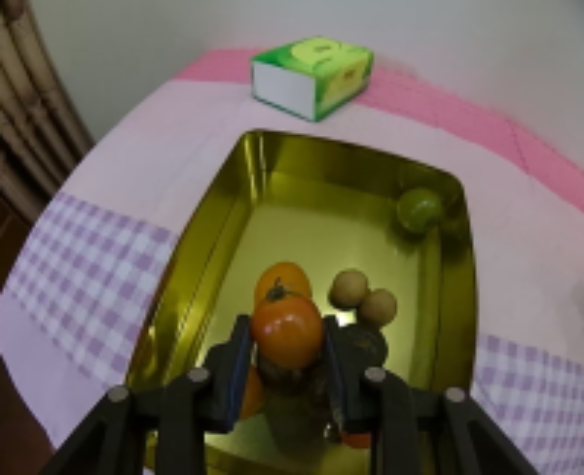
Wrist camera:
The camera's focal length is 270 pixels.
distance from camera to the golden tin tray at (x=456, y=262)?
It's 161mm away.
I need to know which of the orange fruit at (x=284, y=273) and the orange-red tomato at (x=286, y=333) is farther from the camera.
The orange fruit sits farther back.
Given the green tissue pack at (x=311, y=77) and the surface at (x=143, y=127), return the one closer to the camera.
The green tissue pack at (x=311, y=77), I think.
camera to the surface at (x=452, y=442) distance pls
I'd say 44mm.
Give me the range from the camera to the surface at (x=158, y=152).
About 259mm from the camera.
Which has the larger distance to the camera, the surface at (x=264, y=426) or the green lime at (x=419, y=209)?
The green lime at (x=419, y=209) is further away.
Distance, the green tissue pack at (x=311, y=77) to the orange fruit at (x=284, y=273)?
I'd say 199mm.
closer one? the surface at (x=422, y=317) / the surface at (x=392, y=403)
Looks like the surface at (x=392, y=403).
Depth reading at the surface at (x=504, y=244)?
The surface at (x=504, y=244) sits about 203mm away.
